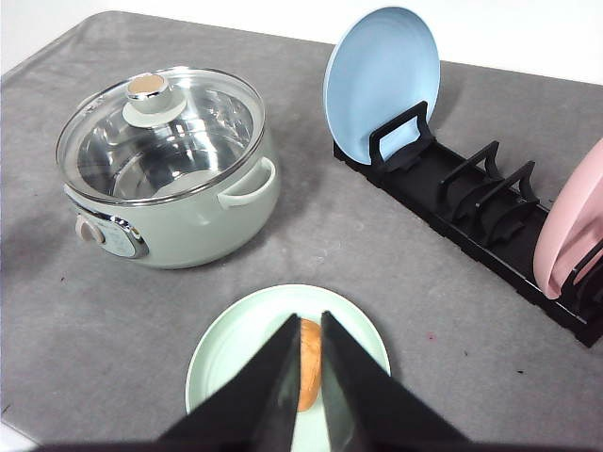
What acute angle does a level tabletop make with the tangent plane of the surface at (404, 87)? About 67°.
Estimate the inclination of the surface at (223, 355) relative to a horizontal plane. About 17°.
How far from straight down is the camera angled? About 39°.
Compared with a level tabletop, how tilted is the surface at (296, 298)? About 27°.
